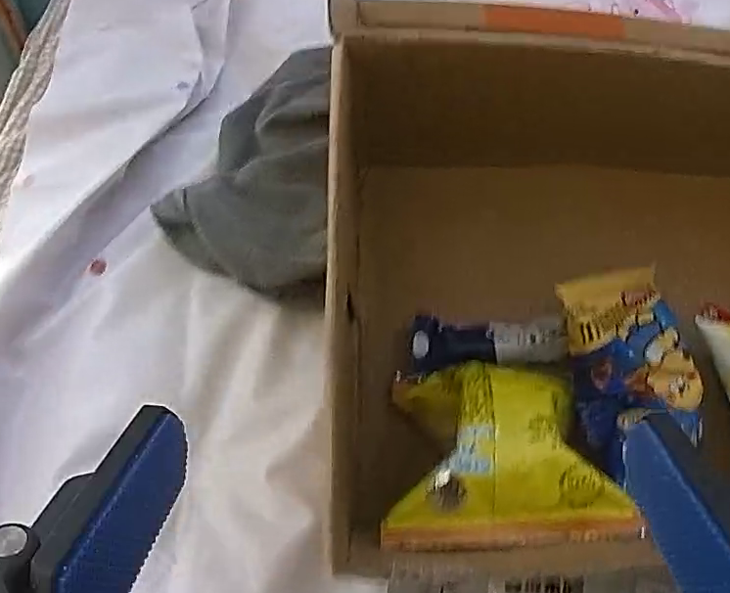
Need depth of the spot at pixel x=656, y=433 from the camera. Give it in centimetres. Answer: The spot at pixel x=656, y=433 sits about 9.6 cm away.
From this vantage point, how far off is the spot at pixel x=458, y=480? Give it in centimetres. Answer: 19.9 cm or so.
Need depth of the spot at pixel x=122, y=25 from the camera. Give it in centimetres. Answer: Close to 42.6 cm.
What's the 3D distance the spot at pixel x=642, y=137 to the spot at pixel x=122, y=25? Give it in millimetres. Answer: Straight line: 397 mm.
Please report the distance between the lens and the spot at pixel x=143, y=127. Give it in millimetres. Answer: Roughly 393 mm from the viewpoint.
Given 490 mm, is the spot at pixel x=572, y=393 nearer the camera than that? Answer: Yes
